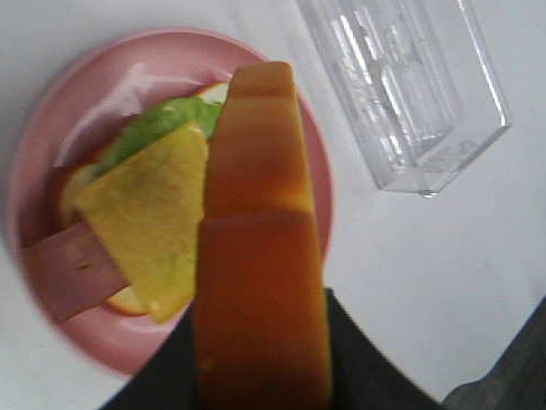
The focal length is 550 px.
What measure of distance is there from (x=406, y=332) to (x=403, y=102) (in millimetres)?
196

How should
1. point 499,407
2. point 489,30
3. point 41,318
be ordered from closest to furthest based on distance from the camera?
1. point 41,318
2. point 489,30
3. point 499,407

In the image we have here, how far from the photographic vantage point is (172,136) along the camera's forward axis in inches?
12.08

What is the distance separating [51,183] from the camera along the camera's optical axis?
0.966 feet

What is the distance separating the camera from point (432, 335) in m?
0.49

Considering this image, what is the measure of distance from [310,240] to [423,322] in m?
0.43

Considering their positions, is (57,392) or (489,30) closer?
(57,392)

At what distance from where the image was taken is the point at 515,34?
1.938 feet

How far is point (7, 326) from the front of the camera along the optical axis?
28.8 cm

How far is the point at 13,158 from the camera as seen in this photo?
0.961 ft

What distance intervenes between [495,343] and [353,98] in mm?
284

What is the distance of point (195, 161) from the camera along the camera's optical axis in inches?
12.37

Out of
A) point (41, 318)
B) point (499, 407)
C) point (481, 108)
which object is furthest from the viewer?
point (499, 407)

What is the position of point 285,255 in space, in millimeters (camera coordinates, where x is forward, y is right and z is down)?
(77, 2, 7)

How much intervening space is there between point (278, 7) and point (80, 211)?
0.22m

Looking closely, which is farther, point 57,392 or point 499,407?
point 499,407

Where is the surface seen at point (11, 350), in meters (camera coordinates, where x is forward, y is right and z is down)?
(0.289, -0.136, 0.075)

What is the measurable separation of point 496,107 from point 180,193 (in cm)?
31.3

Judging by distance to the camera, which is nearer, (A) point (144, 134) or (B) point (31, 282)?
(B) point (31, 282)

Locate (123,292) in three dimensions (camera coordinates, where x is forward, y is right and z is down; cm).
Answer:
(29.9, -8.1, 4.7)

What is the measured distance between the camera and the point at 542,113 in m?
0.61

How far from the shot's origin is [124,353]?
1.013 feet

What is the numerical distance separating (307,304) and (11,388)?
10.47 inches
